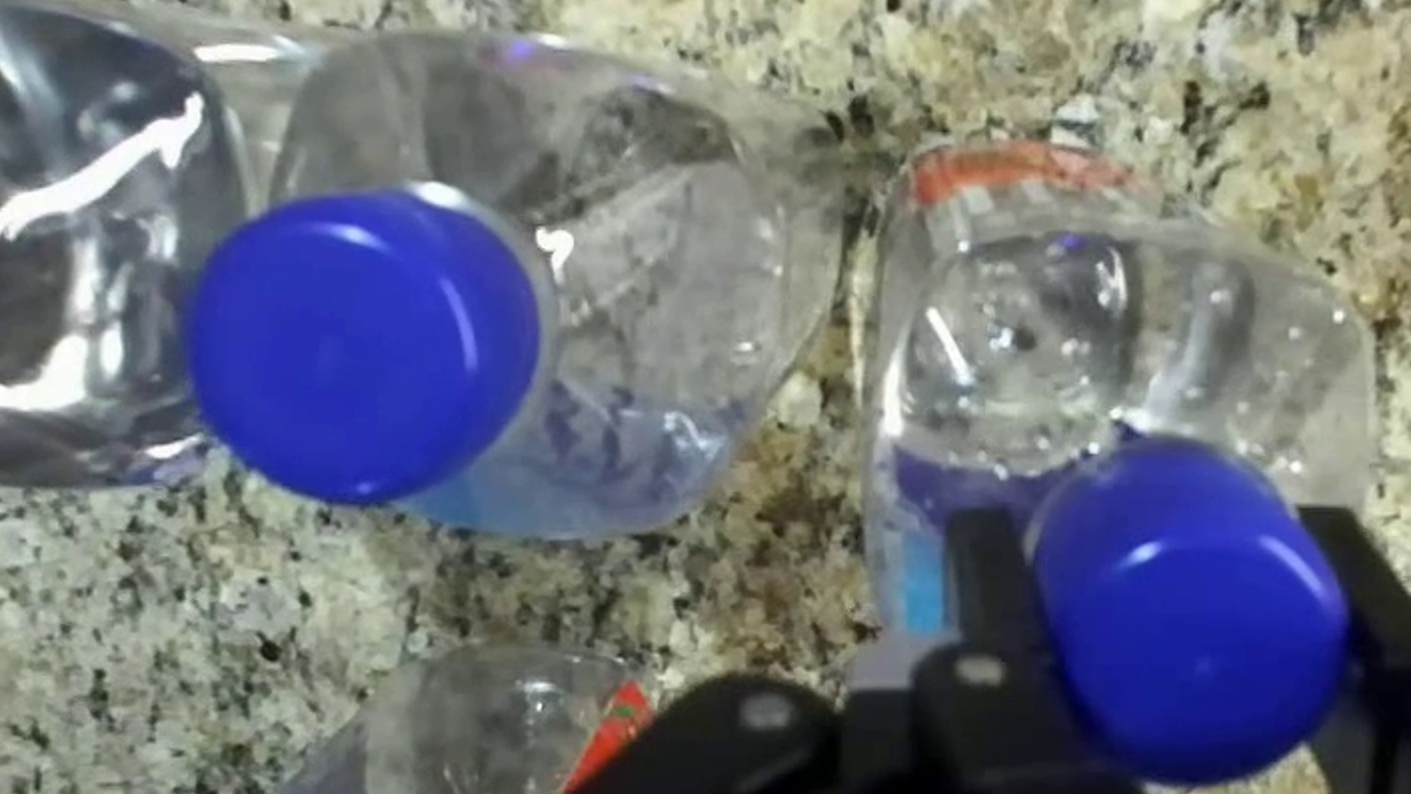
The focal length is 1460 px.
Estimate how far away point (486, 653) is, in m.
0.328
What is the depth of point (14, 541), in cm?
33.8
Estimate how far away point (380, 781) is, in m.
0.265
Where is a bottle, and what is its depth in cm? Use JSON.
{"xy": [502, 323], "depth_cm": 14.4}
